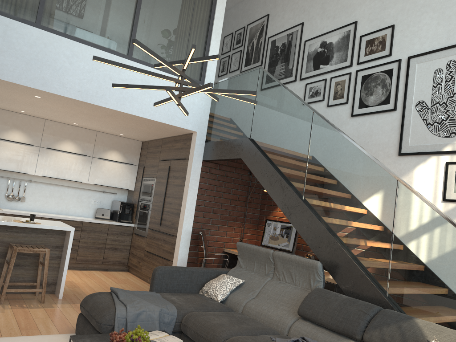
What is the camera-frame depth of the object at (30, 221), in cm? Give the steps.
Edge pixels: (24, 221), (38, 222)
True size across the view: about 16.0 cm
Size in the image = sqrt((38 - 24)^2 + (222 - 221)^2) = 14 px
Focal length: about 390 px
Distance = focal length * true size / size in the image = 390 * 16.0 / 14 = 445.7 cm
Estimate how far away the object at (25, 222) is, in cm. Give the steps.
Edge pixels: (13, 220), (41, 223)
True size across the view: about 33.3 cm
Size in the image = sqrt((41 - 13)^2 + (223 - 220)^2) = 28 px
Distance = focal length * true size / size in the image = 390 * 33.3 / 28 = 463.8 cm
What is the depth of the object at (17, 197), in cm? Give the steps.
Edge pixels: (15, 179), (12, 201)
True size across the view: about 35.9 cm
Size in the image = sqrt((15 - 12)^2 + (201 - 179)^2) = 22 px
Distance = focal length * true size / size in the image = 390 * 35.9 / 22 = 636.4 cm
